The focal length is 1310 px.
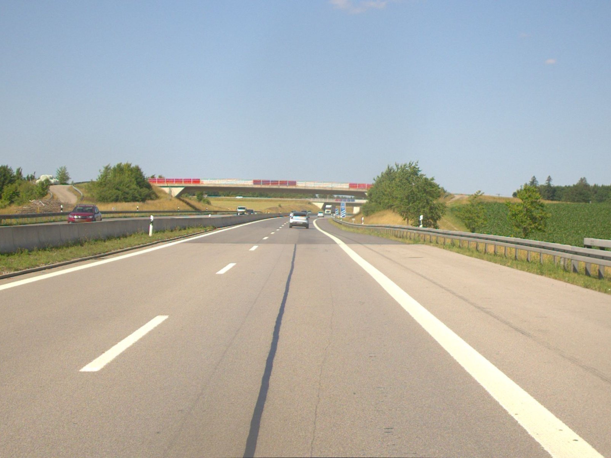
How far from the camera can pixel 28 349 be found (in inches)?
543

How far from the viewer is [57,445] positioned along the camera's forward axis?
8324 mm

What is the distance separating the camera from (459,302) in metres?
20.8

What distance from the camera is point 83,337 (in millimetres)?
14963

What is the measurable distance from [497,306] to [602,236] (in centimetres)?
1023

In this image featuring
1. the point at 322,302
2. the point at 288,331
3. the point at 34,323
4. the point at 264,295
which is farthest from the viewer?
the point at 264,295

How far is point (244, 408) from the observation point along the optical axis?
384 inches

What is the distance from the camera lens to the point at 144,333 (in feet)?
51.5

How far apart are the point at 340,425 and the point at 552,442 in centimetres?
145

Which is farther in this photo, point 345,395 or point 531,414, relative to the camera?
point 345,395

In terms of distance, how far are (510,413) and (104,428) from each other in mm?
2981

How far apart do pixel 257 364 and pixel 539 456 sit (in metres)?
4.91

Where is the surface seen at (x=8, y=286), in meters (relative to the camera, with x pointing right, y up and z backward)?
(-5.39, -1.04, -23.87)

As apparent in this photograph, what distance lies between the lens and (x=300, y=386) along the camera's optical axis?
11.1m

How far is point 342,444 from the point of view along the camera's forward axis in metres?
8.37

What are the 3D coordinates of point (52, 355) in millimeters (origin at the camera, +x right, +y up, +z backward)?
(-2530, -1261, -13104)

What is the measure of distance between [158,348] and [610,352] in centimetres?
481

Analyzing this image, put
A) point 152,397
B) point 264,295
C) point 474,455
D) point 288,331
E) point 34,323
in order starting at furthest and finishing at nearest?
point 264,295
point 34,323
point 288,331
point 152,397
point 474,455

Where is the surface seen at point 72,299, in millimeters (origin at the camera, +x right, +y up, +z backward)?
(-3669, -1110, -20642)

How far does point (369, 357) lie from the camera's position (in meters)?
13.2

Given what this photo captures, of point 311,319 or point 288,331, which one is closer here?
point 288,331

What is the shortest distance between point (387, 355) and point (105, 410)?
4.39 metres

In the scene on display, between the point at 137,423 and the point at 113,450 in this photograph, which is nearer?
the point at 113,450
